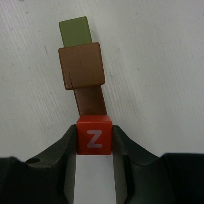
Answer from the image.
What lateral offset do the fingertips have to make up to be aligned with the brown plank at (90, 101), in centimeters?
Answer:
left 0.6 cm
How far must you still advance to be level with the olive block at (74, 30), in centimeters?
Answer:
approx. 8.4 cm
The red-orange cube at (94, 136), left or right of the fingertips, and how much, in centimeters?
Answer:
left 0.1 cm
